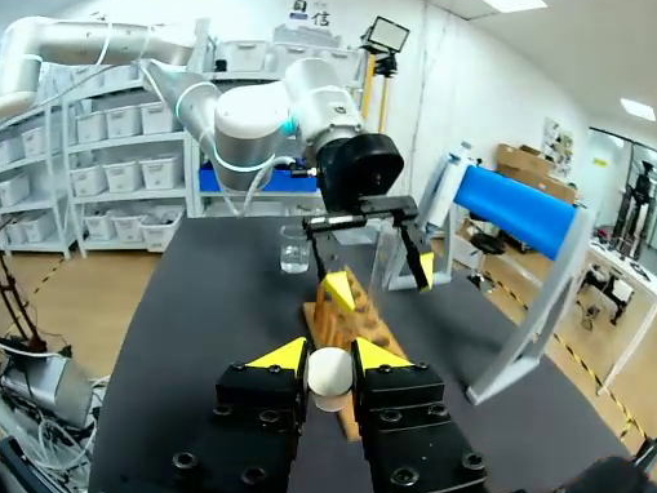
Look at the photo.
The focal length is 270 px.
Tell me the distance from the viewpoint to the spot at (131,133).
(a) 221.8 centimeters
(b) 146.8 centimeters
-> (b) 146.8 centimeters
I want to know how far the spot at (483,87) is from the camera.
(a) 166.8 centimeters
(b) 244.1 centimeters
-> (b) 244.1 centimeters
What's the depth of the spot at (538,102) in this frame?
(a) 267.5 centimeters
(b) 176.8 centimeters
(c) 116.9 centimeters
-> (a) 267.5 centimeters
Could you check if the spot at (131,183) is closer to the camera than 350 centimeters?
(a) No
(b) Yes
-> (b) Yes
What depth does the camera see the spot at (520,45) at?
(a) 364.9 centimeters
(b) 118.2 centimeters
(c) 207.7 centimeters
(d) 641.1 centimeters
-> (c) 207.7 centimeters
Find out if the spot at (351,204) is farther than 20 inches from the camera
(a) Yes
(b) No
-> (b) No
